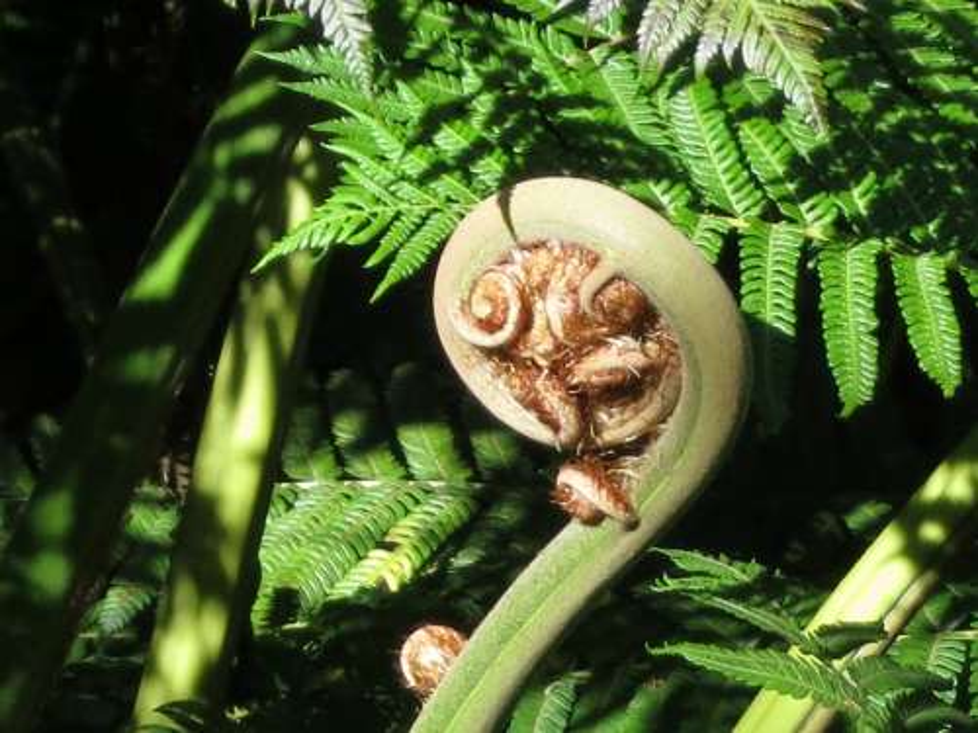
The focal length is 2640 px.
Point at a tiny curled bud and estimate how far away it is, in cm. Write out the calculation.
Position in the image: (593, 493)
Endpoints: (558, 474), (636, 518)
Size in pixels = sqrt((636 - 558)**2 + (518 - 474)**2) = 90 px
Physical size ~ 2.6 cm
Depth = focal length * physical size / size in pixels = 2640 * 2.6 / 90 = 76.3 cm
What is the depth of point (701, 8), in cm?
82.1
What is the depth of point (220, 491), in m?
1.07
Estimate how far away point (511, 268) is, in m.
0.76
